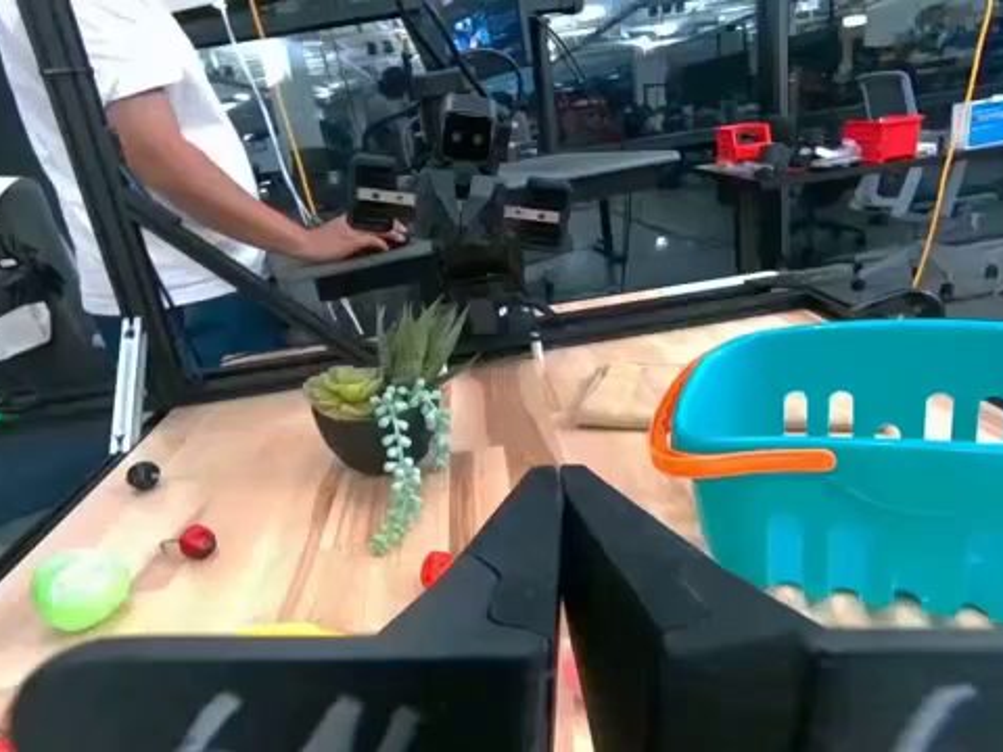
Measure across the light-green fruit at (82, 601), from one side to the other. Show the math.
Physical size ≈ 4.3 cm
Edge pixels: (82, 552), (82, 629)
Size in the image = 629 - 552 = 77 px
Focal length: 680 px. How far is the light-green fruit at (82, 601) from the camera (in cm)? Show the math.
Distance = focal length · physical size / size in the image = 680 · 4.3 / 77 = 38.0 cm
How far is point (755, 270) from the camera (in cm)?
277.2
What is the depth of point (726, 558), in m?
0.350
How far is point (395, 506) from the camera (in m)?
0.462
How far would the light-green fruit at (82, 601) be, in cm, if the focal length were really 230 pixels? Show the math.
Distance = focal length · physical size / size in the image = 230 · 4.3 / 77 = 12.8 cm
